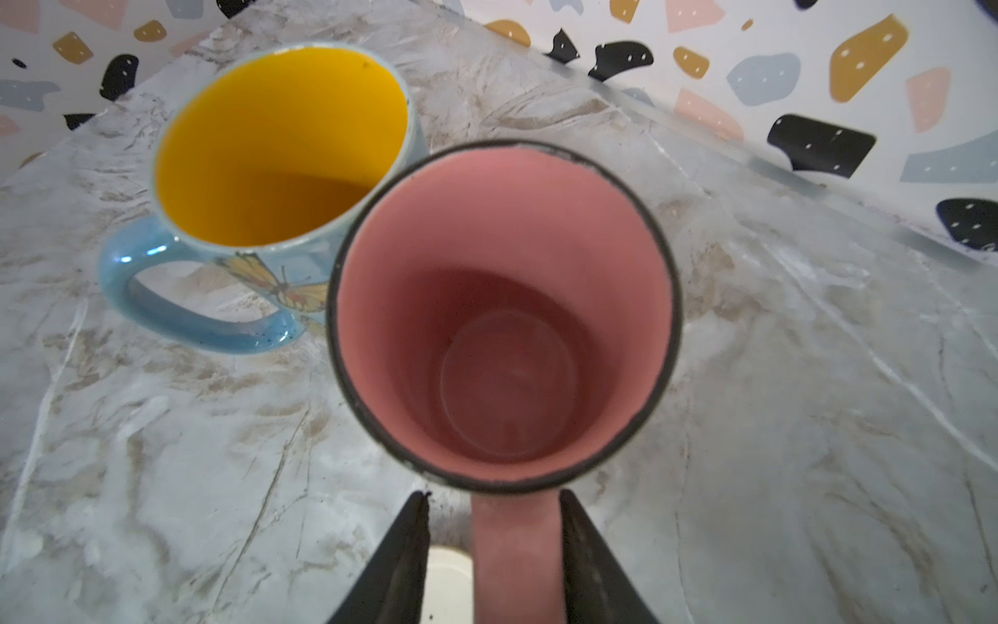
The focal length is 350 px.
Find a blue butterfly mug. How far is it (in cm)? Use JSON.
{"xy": [289, 141], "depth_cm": 14.6}
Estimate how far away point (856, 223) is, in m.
0.219
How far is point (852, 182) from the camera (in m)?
0.241
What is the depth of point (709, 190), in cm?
23.4
